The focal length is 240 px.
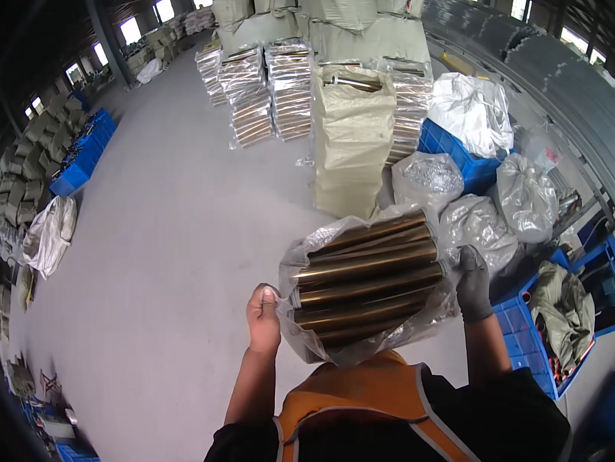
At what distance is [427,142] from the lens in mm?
1825

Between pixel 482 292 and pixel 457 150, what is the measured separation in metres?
1.508

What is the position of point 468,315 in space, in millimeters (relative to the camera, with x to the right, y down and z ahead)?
(293, 161, 342)

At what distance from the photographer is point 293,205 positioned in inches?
70.16

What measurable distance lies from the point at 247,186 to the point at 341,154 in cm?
109.6

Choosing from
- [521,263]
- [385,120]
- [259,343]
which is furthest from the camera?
[521,263]

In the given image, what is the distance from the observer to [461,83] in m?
1.300

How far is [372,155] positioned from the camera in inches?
47.03

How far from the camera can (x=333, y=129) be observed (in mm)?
1114

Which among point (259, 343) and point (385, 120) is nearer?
point (259, 343)

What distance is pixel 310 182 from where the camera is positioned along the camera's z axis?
1921mm

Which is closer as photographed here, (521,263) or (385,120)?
(385,120)

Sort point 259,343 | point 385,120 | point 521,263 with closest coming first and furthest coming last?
point 259,343, point 385,120, point 521,263

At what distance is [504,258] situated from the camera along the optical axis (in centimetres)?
104.3

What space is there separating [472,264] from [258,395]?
1.458ft

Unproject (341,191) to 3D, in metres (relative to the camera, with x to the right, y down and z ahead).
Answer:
(0.204, -0.233, 1.393)

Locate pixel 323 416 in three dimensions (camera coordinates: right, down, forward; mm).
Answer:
(14, 223, 218)

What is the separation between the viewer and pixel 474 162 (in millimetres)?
1294

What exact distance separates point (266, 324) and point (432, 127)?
6.472 ft

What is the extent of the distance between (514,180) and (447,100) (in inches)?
34.30

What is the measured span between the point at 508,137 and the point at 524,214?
0.856m

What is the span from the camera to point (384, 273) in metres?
0.508
